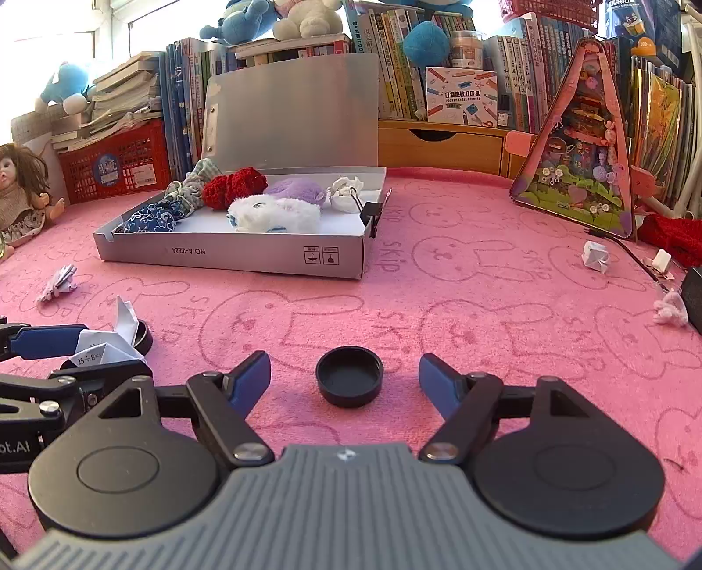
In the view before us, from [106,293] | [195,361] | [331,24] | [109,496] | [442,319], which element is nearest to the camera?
[109,496]

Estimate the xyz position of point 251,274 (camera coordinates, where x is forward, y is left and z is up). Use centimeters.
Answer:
(25.3, 7.6, 0.3)

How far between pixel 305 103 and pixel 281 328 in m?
0.411

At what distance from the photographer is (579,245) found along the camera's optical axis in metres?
0.286

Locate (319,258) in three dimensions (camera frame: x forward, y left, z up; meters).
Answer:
(0.234, 0.020, 0.014)

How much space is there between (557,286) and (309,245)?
198 mm

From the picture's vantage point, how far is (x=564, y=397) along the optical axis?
7.1cm

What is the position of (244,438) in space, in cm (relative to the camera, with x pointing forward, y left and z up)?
(6.0, 2.1, -3.3)

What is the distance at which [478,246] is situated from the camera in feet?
0.935

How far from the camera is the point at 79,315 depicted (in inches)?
8.22

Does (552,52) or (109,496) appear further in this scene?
(552,52)

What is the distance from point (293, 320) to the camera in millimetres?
205

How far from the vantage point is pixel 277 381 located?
16.2cm

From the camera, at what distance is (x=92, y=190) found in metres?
0.580

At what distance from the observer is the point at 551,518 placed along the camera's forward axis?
33mm

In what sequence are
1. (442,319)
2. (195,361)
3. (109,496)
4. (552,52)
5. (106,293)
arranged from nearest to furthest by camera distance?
(109,496) < (195,361) < (442,319) < (106,293) < (552,52)

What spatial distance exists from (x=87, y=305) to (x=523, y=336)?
13.38 inches

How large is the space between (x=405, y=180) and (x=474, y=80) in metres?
0.204

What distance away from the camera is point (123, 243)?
26.6 cm

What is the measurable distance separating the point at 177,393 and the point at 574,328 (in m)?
0.227

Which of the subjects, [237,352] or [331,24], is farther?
[331,24]

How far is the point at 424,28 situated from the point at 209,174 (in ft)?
1.286
